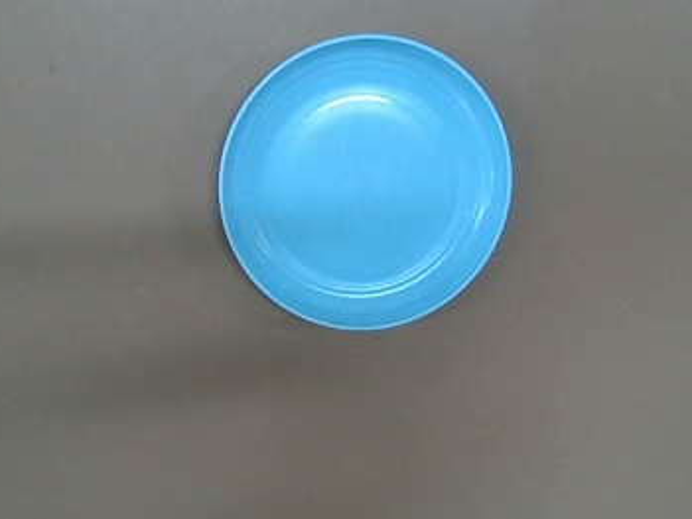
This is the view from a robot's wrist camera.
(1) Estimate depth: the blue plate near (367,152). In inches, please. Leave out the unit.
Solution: 20.5
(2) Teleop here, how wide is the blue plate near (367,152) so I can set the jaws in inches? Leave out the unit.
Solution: 7.7
